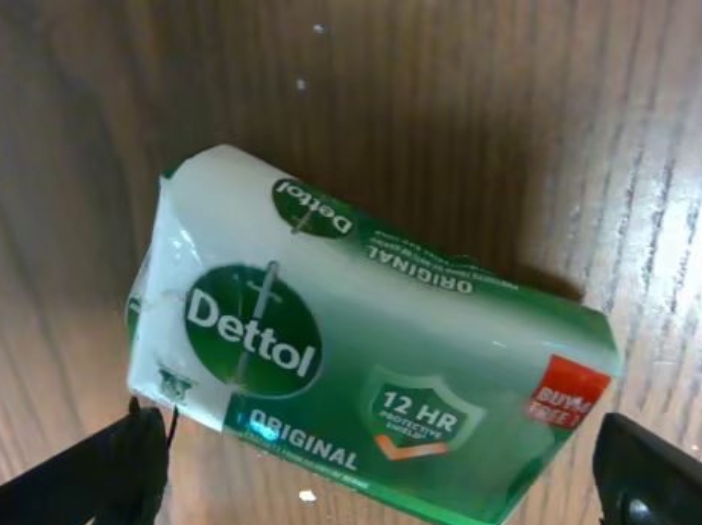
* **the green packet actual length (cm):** 8.0
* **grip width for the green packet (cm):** 4.8
